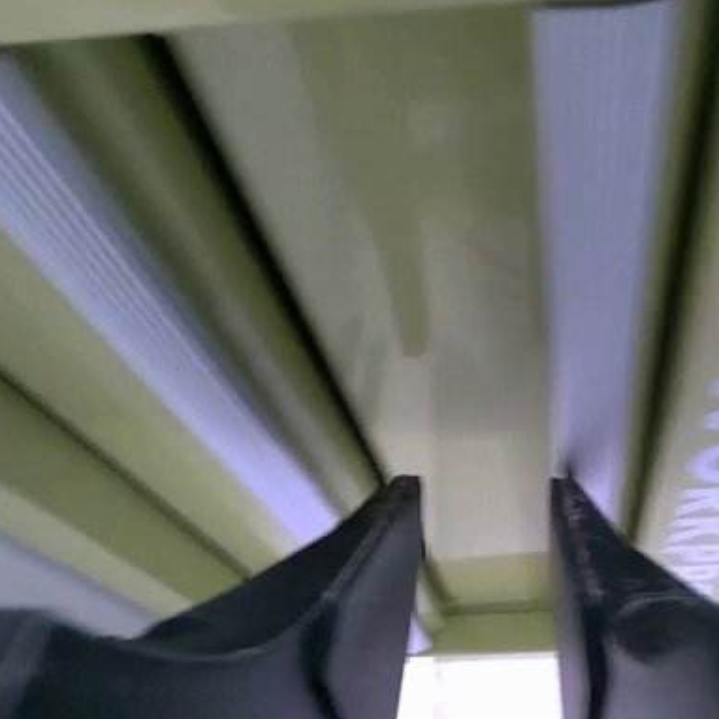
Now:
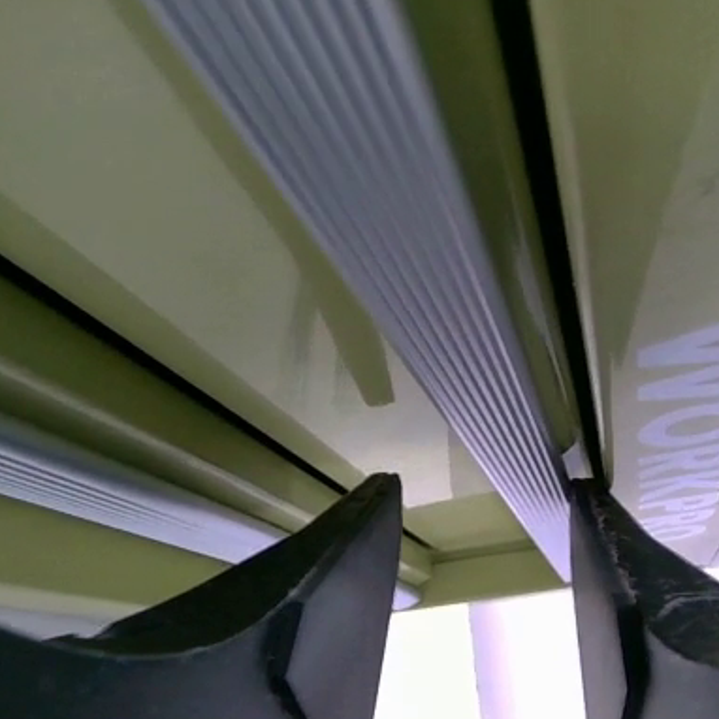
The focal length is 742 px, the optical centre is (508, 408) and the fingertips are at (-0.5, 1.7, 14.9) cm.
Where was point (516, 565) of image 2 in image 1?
[521, 626]
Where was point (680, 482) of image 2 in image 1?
[707, 526]
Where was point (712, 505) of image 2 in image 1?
out of view
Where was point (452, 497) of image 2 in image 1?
[468, 556]
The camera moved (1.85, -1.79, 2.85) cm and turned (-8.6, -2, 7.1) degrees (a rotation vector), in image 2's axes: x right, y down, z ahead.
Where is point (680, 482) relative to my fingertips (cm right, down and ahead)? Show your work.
Same point in image 1: (707, 526)
Lens distortion: small
Without the rotation = (707, 526) rotated by (8.6, 2, -7.1) degrees = (739, 388)
Parallax in y = 388 - 482 = -94 px
Pixels from centre = 388 - 408 = -20 px
Depth = (focal length * move down - pixels from centre * move ahead) / parallax = (742 * (-1.79) - (-20) * 2.85) / (-94) = (-1328.18 - (-57)) / (-94) = -1271.18 / (-94) = 13.5 cm
Right of the camera = (x - centre x) * depth / focal length = (680 - 508) * 13.5 / 742 = 3.1 cm
Down from the camera = (y - centre y) * depth / focal length = (482 - 408) * 13.5 / 742 = 1.3 cm
Offset = (right, down, depth) - fingertips = (3.1, 1.3, 13.5) - (-0.5, 1.7, 14.9) = (3.6, -0.4, -1.4) cm
Between the fingers? maybe
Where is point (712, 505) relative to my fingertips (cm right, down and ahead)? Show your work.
Same point in image 1: out of view, so can't triangulate
Depth by eye ~ 16.4 cm
Right of the camera = (x - centre x) * depth / focal length = (712 - 508) * 16.4 / 742 = 4.5 cm
Down from the camera = (y - centre y) * depth / focal length = (505 - 408) * 16.4 / 742 = 2.1 cm
Offset = (right, down, depth) - fingertips = (4.5, 2.1, 16.4) - (-0.5, 1.7, 14.9) = (5.0, 0.4, 1.5) cm
Between the fingers? no
